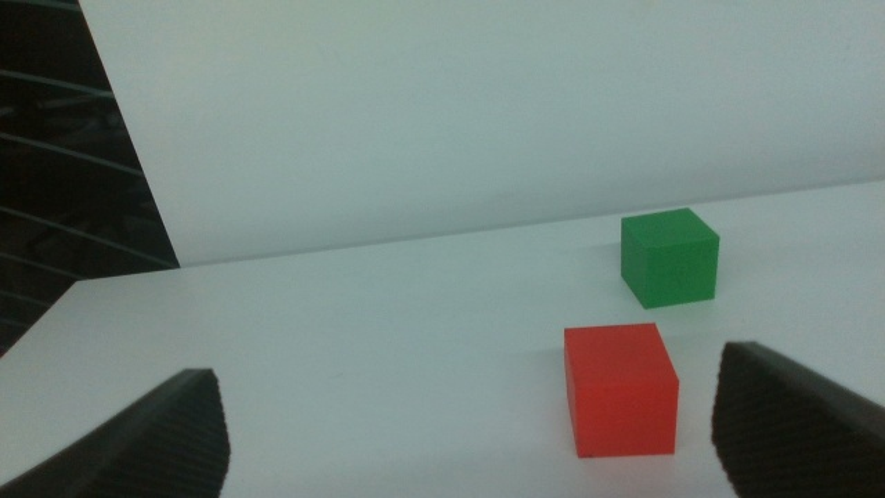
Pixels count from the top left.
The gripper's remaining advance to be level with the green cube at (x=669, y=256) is 290 millimeters.
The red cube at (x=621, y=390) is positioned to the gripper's right.
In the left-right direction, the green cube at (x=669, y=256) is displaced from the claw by 150 millimeters to the right.
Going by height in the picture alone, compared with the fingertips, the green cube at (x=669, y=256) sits higher.
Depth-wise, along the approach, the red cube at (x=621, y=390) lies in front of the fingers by 156 millimeters.
